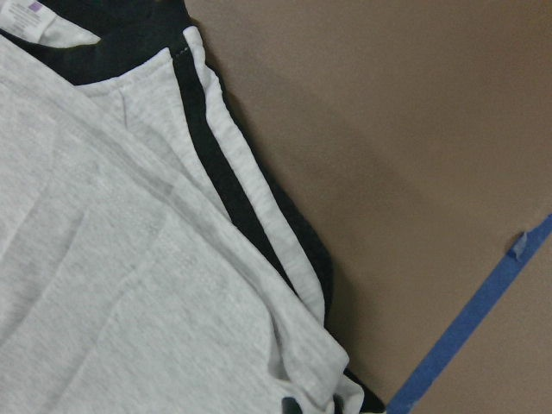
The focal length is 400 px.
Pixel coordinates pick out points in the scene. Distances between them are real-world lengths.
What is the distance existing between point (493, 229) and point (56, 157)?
21.7cm

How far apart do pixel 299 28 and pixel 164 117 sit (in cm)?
7.9

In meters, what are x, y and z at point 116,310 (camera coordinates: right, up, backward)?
(-0.080, -0.053, -0.200)

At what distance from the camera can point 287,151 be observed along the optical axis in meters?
0.194

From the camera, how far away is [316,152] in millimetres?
192

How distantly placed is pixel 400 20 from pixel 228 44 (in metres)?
0.083

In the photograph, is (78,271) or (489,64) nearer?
(489,64)

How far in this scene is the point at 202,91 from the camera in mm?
199

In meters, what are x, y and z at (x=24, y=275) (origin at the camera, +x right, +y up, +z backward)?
(-0.131, -0.036, -0.206)

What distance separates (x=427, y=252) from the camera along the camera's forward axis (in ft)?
0.611

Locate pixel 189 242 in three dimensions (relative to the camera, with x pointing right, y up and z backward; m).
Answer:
(-0.043, -0.018, -0.194)

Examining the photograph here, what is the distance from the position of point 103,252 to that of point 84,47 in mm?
105

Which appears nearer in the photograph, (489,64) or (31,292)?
(489,64)

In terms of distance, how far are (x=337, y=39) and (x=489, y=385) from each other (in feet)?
0.580

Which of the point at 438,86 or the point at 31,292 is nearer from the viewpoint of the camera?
the point at 438,86

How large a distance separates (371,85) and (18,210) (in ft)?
0.623

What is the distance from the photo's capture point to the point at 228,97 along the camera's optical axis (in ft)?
0.646

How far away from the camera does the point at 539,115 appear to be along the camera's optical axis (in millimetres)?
181

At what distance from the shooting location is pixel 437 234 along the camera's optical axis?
18.6 centimetres

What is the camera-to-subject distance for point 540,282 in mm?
180

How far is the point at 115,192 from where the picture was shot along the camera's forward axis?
0.200 meters
